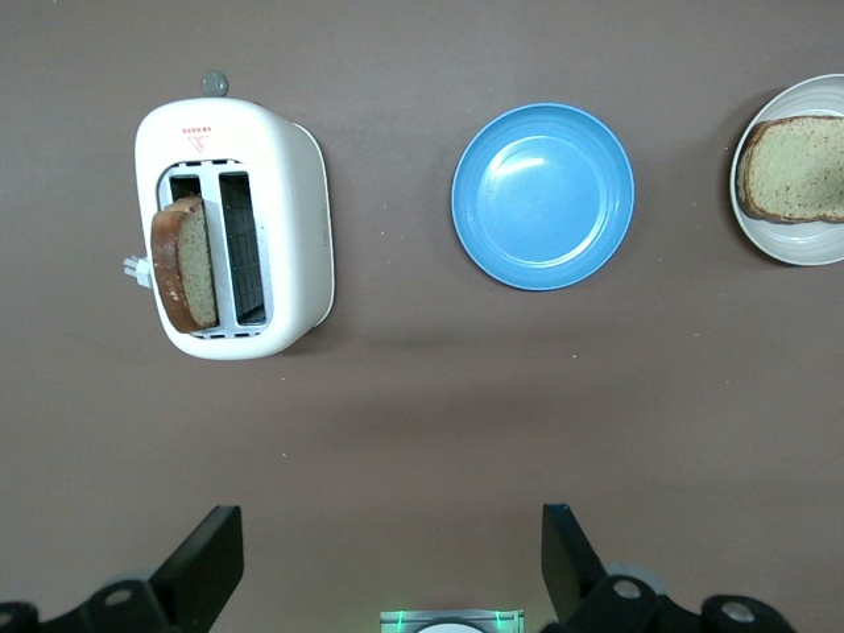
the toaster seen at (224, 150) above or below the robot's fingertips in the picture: Above
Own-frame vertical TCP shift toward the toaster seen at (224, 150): Up
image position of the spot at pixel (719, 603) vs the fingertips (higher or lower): Lower
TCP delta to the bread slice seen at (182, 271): Left by 18 cm, then up by 8 cm, then forward by 23 cm
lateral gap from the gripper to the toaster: Left by 15 cm
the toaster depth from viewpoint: 41 cm
